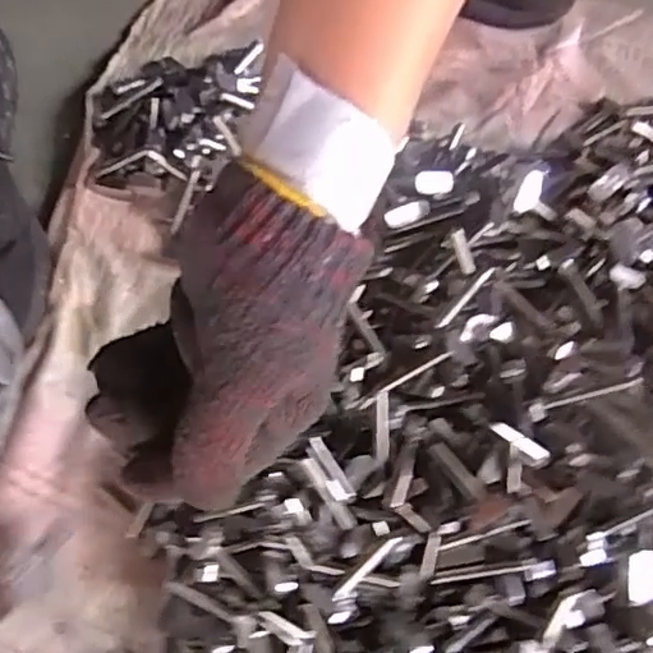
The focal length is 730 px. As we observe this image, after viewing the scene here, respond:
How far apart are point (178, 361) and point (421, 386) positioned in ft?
0.628

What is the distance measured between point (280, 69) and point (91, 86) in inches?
14.67

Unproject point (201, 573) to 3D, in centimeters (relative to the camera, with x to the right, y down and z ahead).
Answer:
(-7.3, 14.3, 39.9)

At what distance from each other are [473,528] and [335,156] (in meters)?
0.213

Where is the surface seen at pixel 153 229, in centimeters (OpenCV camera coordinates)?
(-12.6, -6.6, 54.1)

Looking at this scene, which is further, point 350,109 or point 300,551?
point 300,551

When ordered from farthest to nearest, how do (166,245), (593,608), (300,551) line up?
(166,245) → (300,551) → (593,608)

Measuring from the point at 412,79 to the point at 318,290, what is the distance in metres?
0.080

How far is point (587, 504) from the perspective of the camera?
1.285 feet

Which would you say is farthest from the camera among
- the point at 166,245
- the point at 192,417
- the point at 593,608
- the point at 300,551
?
the point at 166,245

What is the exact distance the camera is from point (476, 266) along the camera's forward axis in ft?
1.539

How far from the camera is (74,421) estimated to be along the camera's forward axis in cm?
47.3

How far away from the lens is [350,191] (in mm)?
264

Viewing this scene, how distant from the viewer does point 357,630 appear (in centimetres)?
39.3

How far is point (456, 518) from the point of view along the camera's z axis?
14.87 inches

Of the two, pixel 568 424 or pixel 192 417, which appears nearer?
pixel 192 417

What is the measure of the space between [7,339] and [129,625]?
0.200 m

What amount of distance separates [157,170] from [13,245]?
12.1 cm

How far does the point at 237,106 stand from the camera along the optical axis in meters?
0.543

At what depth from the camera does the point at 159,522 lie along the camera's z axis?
43.4 cm

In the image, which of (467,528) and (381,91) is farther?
(467,528)

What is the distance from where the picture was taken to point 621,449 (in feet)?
1.291

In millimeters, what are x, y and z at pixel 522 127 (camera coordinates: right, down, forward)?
(148, -146, 597)
